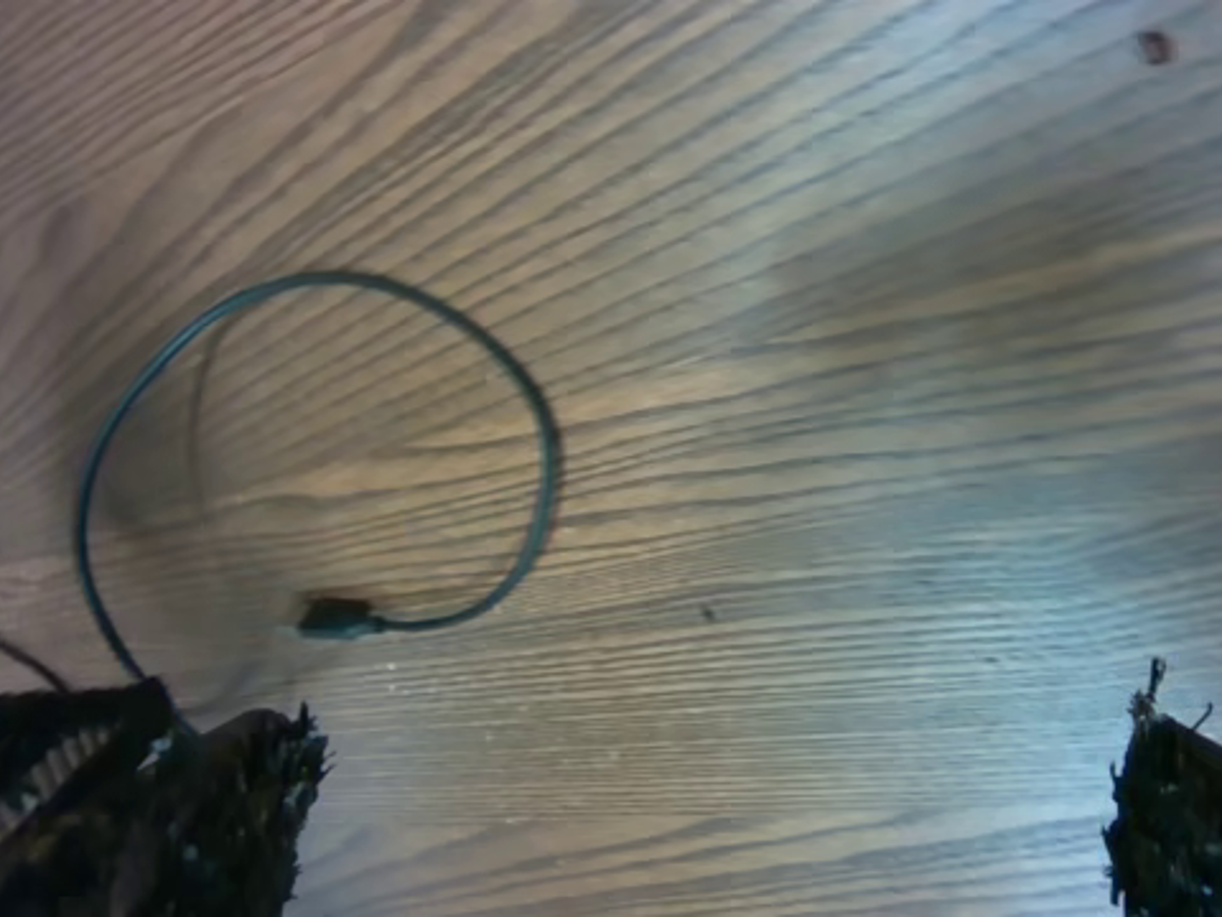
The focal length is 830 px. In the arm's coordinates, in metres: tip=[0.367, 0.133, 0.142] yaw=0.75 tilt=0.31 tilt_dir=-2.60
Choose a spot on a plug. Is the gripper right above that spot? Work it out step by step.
Plug: at (337, 620)
Spot straight below the gripper: (885, 397)
Offset right in the picture ≈ -0.203 m
Offset up in the picture ≈ -0.110 m
Picture right, in the arm's axes = (cos(yaw), sin(yaw)) = (cos(0.75), sin(0.75)) = (0.732, 0.682)
Picture up, in the arm's axes = (-sin(yaw), cos(yaw)) = (-0.682, 0.732)
Move = offset right * picture right + offset up * picture up = -0.203 * (0.732, 0.682) + (-0.110) * (-0.682, 0.732) = (-0.074, -0.219) m
Target = tip + move = (0.367, 0.133) + (-0.074, -0.219) = (0.293, -0.086) m
Length of the move = sqrt((-0.074)^2 + (-0.219)^2) = 0.231 m
Lined up (within 0.02 m)? 0.231 >= 0.02, so no
